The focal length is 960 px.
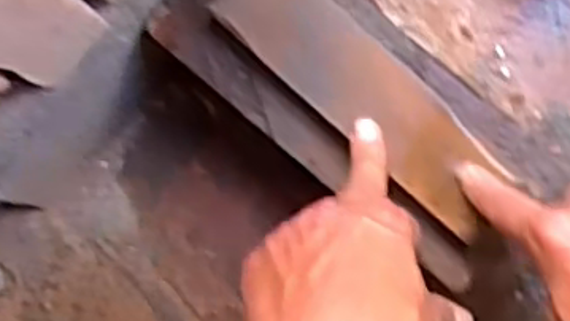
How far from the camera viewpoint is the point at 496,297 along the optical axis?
2.025 ft

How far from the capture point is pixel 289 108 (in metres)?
0.555

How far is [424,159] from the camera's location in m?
0.523

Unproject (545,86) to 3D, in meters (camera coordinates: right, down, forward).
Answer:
(0.176, -0.050, 0.638)

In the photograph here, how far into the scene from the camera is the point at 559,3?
64.3 cm

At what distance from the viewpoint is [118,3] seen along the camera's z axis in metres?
0.558

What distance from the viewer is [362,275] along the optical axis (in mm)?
402

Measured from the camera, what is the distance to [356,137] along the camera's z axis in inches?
20.67

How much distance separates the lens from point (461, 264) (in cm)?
53.4

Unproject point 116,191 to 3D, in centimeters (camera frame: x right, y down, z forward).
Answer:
(-11.2, 2.1, 67.2)

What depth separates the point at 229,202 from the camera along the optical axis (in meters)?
0.650

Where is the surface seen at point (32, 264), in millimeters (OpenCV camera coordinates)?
(-168, 71, 676)
